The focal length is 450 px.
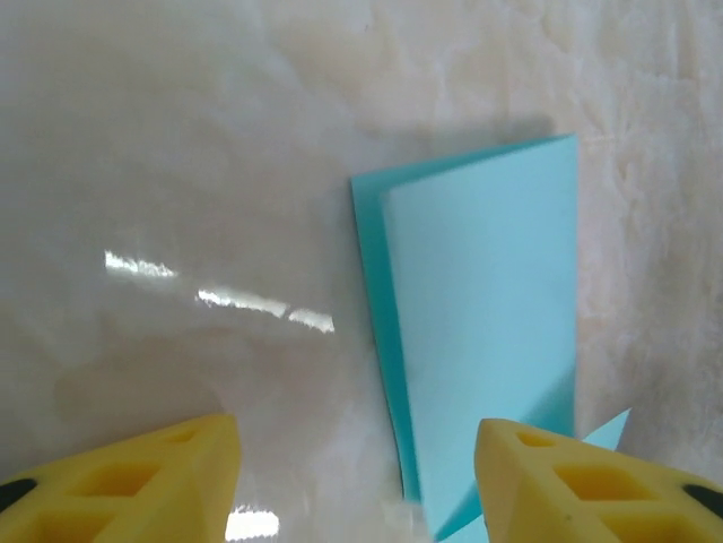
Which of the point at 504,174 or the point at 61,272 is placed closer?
the point at 61,272

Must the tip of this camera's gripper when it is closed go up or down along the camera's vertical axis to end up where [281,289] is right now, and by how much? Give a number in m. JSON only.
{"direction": "up", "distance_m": 0.031}

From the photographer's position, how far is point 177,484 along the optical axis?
0.07 meters

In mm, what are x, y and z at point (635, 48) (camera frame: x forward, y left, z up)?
(197, -126, 102)

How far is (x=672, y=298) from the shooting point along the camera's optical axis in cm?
25.7

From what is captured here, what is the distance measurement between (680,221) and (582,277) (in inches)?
4.50

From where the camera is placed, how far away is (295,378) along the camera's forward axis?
10.8cm

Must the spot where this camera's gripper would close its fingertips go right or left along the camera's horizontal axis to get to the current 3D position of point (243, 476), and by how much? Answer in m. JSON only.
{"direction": "left", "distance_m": 0.026}

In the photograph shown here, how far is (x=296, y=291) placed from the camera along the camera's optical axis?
0.11 m

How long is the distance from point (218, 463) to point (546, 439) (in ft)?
0.20

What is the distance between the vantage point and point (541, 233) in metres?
0.16

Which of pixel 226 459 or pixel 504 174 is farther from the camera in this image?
pixel 504 174

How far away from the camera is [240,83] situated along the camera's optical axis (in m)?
0.09

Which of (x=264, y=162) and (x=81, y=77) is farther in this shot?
(x=264, y=162)

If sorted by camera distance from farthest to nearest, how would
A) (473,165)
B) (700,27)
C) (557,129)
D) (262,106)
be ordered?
(700,27) > (557,129) > (473,165) > (262,106)

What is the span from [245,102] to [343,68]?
28mm

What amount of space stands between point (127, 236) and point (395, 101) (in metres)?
0.07

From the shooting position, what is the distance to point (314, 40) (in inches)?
4.03

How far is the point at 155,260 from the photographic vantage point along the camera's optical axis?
0.284 ft

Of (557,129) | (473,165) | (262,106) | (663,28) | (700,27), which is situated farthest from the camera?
(700,27)

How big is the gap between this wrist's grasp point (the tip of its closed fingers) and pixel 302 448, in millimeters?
24

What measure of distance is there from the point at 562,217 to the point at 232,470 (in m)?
0.14

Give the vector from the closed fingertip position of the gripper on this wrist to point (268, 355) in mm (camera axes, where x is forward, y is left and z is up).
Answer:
(9, 21, 16)

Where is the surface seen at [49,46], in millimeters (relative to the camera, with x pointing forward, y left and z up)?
(73, 51, 38)

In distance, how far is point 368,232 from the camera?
11.2 centimetres

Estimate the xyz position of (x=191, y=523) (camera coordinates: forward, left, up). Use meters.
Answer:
(0.069, 0.026, -0.039)

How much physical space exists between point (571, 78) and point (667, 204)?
0.12m
